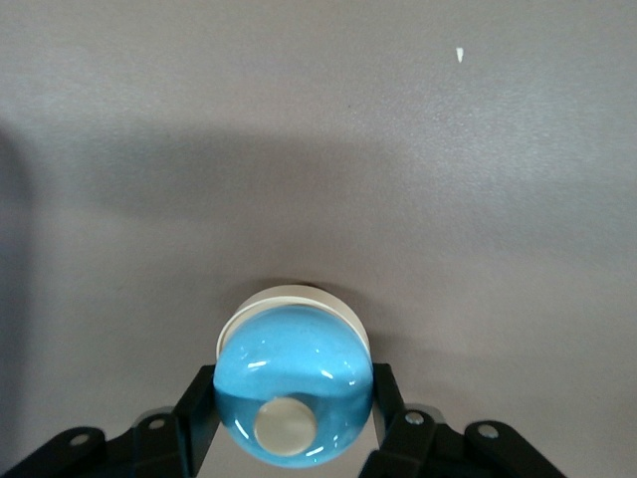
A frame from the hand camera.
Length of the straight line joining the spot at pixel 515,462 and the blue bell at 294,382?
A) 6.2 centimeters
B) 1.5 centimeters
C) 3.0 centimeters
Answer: A
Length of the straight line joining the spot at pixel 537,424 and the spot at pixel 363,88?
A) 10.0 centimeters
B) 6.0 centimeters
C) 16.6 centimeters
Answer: C
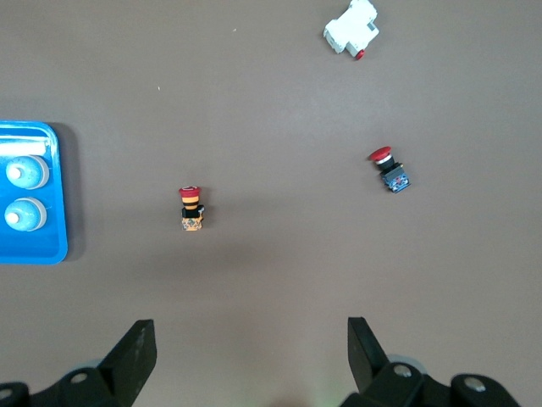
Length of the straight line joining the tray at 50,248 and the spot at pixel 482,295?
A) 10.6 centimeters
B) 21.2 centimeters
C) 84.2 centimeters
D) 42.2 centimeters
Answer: C
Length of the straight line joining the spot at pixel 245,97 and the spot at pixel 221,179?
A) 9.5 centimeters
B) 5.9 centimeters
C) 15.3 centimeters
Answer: C
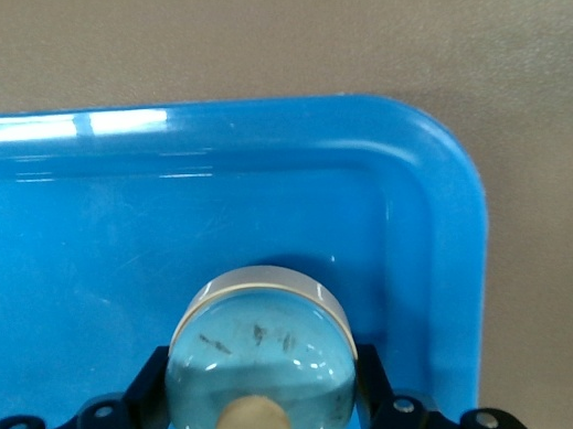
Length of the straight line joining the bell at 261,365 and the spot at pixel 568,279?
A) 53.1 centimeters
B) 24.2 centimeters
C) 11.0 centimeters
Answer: C
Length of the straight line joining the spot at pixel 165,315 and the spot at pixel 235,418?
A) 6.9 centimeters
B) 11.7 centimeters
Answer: A
